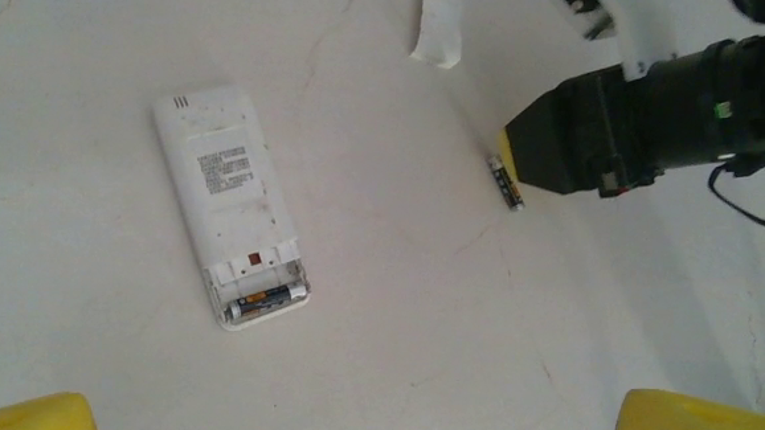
If y counts upward from the bottom of the image, does min(y of the batteries at (262,298), y of the remote control at (228,205)) equal the y of the batteries at (262,298)?
Answer:
yes
Would the NumPy slice img[:, :img.shape[1] // 2] include the remote control at (228,205)?
Answer:
yes
